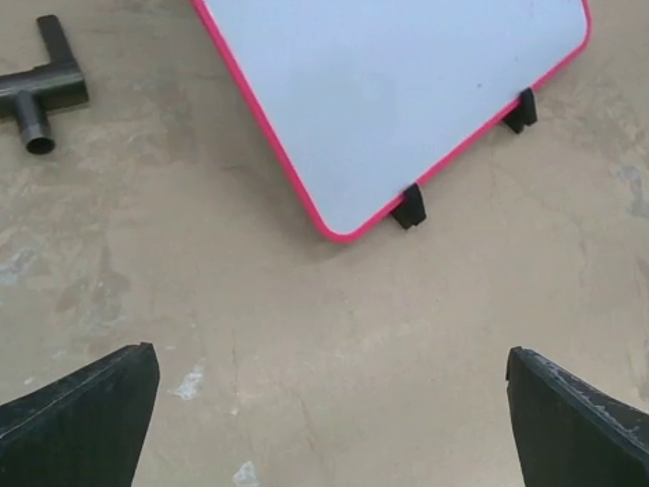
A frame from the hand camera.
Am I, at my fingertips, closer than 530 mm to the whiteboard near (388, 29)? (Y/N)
Y.
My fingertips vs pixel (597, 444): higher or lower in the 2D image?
Higher.
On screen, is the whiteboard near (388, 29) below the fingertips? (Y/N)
N.
